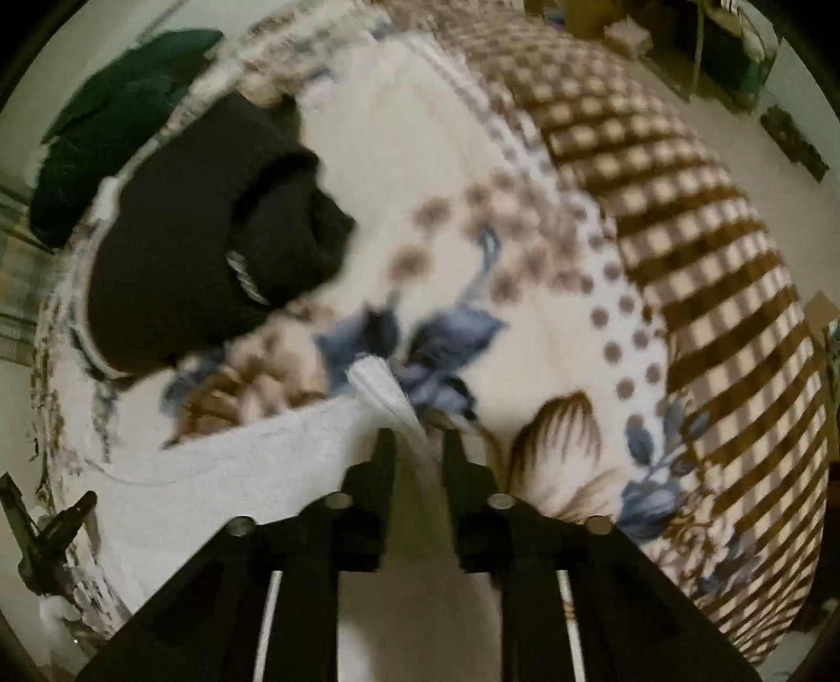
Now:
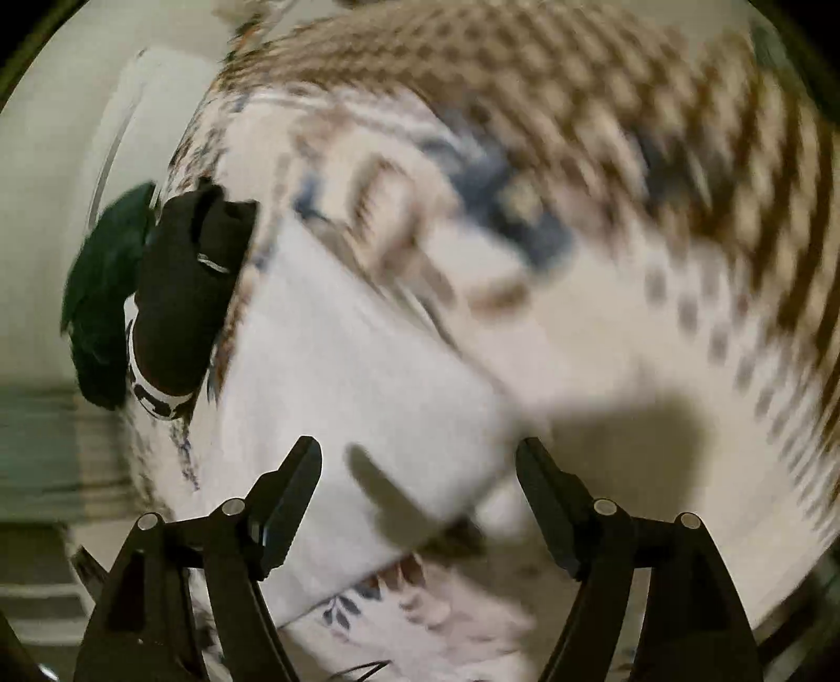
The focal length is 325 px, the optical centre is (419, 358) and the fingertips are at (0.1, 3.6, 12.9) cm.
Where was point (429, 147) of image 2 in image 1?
[634, 429]
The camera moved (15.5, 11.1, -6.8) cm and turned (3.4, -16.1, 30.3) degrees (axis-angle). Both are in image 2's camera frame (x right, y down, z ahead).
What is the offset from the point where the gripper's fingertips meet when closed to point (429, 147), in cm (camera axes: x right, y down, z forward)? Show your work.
In image 1: (634, 429)
Lens distortion: too large to triangulate
Depth: about 17.2 cm
Right of the camera: about 0.6 cm
Down from the camera: about -13.2 cm
Offset = (right, down, depth) - fingertips = (0.6, -13.2, 17.2) - (0.1, 3.6, 12.9) = (0.5, -16.8, 4.3) cm
Would closing now pinch that exact spot? no
